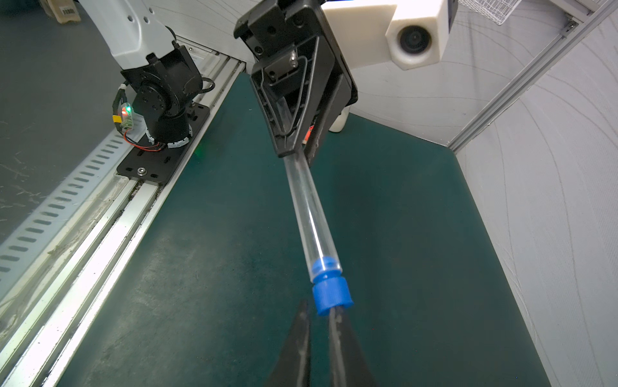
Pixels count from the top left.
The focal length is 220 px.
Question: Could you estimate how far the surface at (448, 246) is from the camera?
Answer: 51.3 cm

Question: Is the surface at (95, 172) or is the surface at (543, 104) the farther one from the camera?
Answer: the surface at (543, 104)

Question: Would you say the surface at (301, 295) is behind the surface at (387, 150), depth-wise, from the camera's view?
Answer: no

